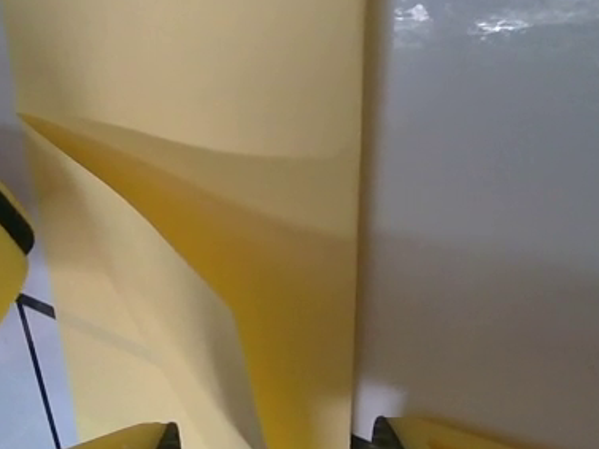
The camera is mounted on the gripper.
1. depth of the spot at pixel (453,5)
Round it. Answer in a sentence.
The distance from the camera to the spot at pixel (453,5) comes out to 7 centimeters.
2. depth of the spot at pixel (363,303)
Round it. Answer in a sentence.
The distance from the camera to the spot at pixel (363,303) comes out to 9 centimeters.
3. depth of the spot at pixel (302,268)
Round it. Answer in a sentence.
The distance from the camera to the spot at pixel (302,268) comes out to 10 centimeters.
